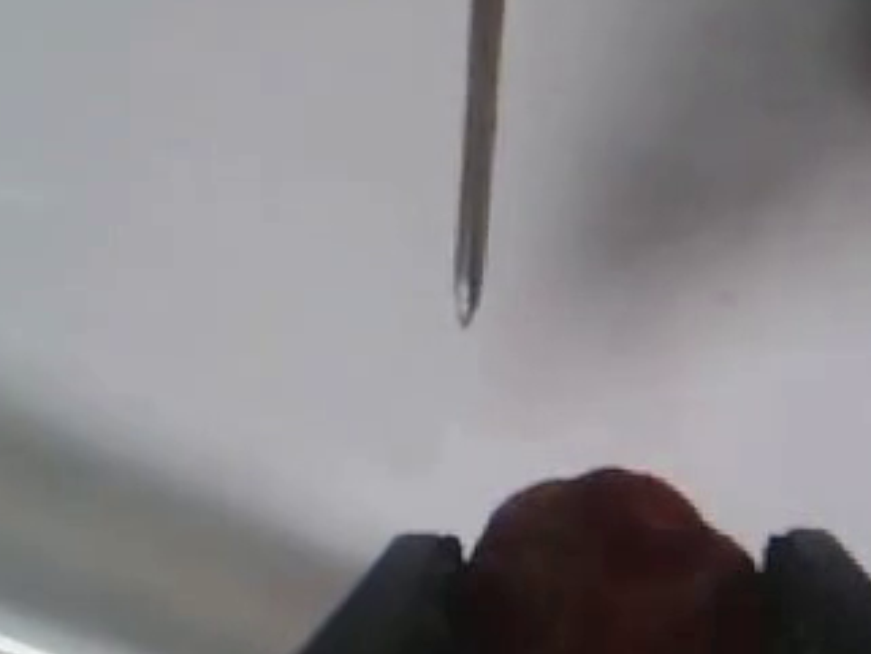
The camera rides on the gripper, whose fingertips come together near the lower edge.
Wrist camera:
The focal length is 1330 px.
Where does the white tray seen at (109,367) sit relative to the end effector, in its frame, along all three axes?
5.1 cm left / 1.6 cm up / 2.3 cm forward
